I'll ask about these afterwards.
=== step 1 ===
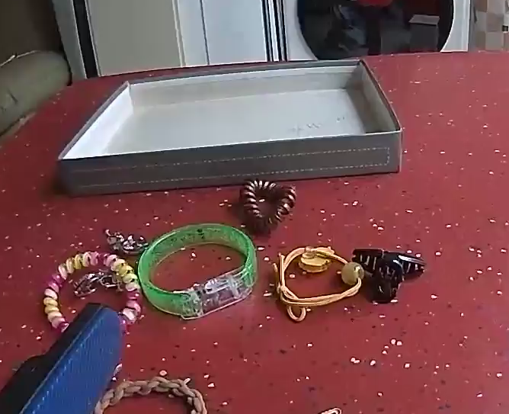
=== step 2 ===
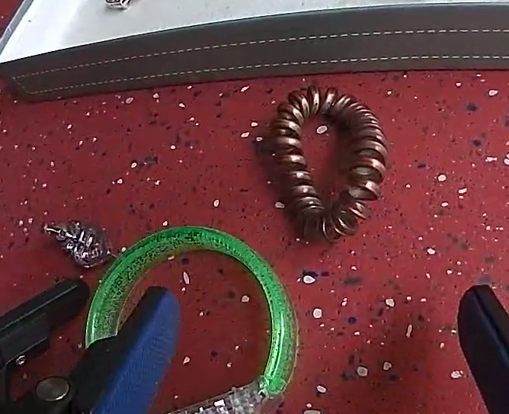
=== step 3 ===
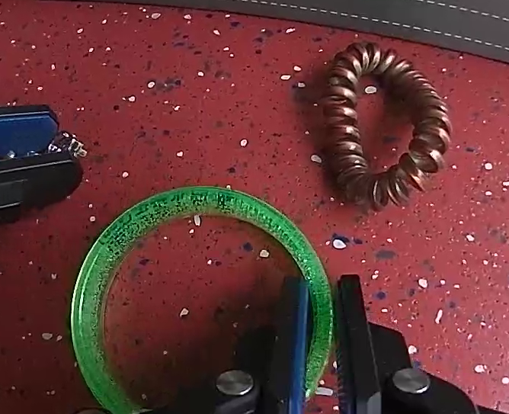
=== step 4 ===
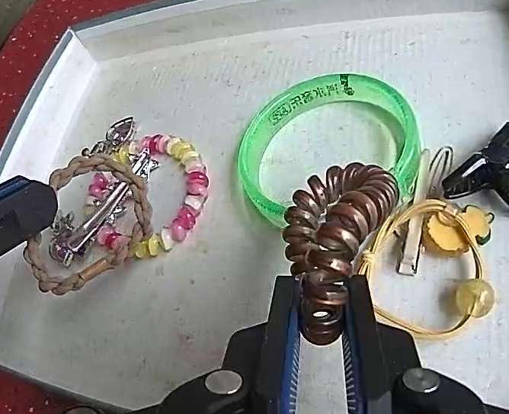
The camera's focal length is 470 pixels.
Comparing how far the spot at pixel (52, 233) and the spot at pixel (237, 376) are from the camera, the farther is the spot at pixel (52, 233).
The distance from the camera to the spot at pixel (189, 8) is 25.1 centimetres.
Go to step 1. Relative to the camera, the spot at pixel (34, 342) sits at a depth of 25.7 centimetres.
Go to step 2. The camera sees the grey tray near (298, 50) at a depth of 17.1 centimetres.
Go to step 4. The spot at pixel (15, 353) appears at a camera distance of 21.5 centimetres.
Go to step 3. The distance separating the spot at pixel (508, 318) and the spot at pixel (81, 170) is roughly 14.2 centimetres.
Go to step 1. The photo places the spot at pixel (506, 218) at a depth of 29.9 centimetres.
